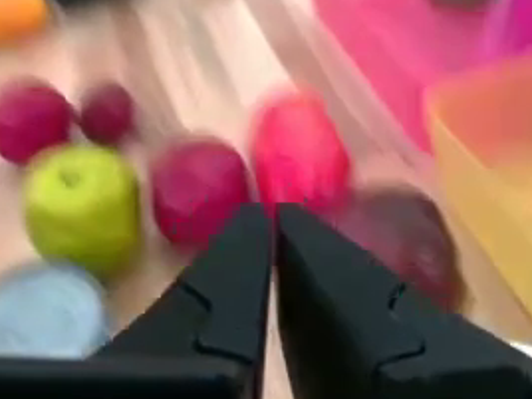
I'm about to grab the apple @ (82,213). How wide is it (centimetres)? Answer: Edge to edge, the apple @ (82,213) spans 6.7 cm.
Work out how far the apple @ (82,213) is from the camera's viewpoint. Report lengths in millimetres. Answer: In camera coordinates, the apple @ (82,213) has a depth of 370 mm.
